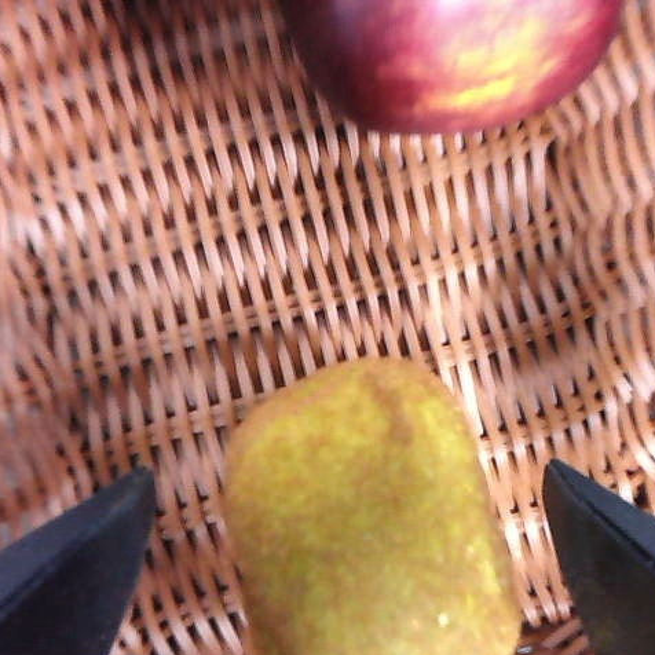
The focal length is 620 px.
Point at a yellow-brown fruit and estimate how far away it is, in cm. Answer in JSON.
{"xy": [369, 538], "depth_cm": 10.7}
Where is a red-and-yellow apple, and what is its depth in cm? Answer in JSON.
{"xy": [452, 47], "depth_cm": 10.5}
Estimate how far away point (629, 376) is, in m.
0.151
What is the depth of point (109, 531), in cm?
10.2
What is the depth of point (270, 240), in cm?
15.2
